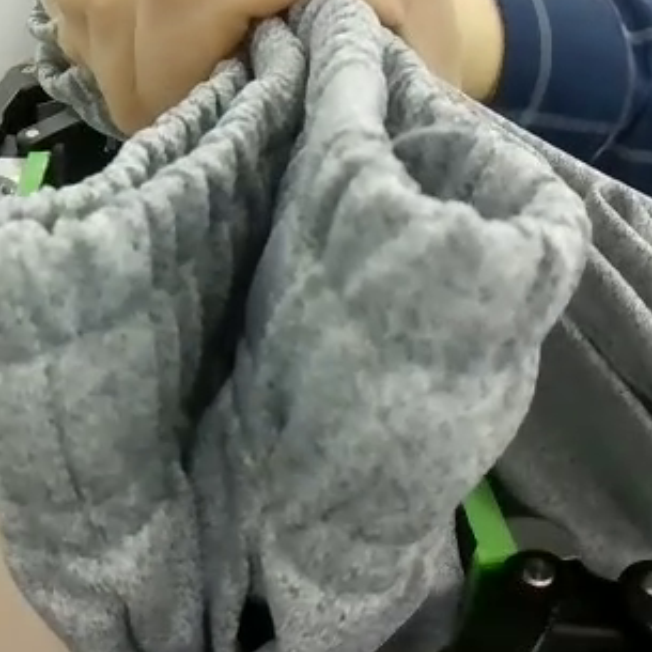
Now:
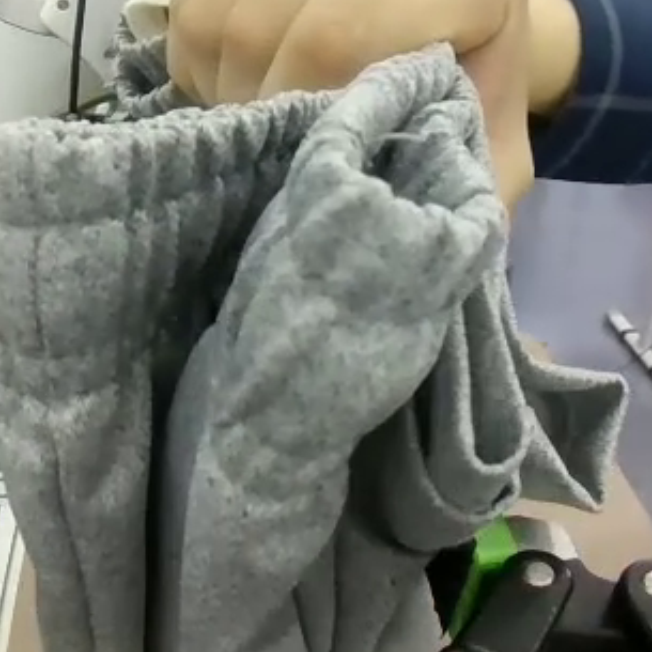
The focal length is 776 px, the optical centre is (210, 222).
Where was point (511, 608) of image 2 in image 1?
on the gripper
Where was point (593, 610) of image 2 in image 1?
on the gripper
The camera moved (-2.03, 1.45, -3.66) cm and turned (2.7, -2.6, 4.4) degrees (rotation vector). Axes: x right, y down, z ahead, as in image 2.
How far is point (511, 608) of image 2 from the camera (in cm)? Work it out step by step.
Same point in image 1: it moves with the camera, so can't triangulate
Depth ~ 8.8 cm
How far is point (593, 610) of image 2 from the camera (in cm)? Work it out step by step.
Same point in image 1: it moves with the camera, so can't triangulate
Depth ~ 8.9 cm
